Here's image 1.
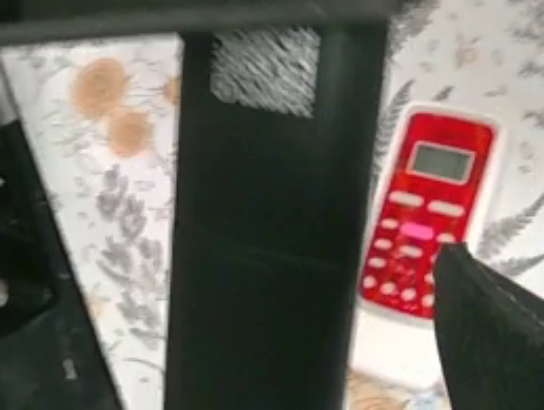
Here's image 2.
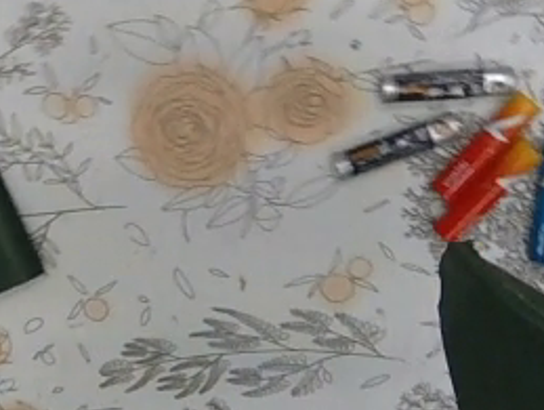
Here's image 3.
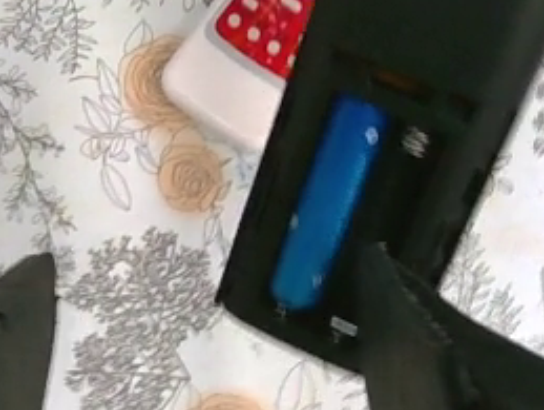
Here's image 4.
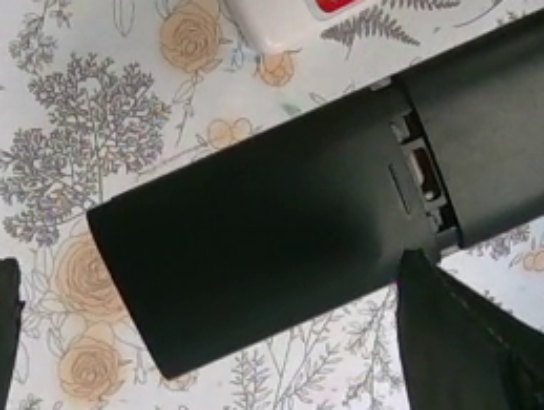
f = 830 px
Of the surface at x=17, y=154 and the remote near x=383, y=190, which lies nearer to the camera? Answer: remote near x=383, y=190
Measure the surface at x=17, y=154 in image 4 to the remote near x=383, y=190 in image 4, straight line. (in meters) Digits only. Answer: 0.204
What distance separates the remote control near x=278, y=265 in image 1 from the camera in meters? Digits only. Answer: 0.150
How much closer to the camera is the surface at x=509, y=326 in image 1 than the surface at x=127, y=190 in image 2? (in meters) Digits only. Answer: 0.179
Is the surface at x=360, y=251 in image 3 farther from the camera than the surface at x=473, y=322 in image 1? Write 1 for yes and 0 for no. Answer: 1
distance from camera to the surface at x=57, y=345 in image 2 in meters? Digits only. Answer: 0.310
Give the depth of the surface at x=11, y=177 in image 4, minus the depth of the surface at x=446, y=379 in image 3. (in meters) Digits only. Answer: 0.231
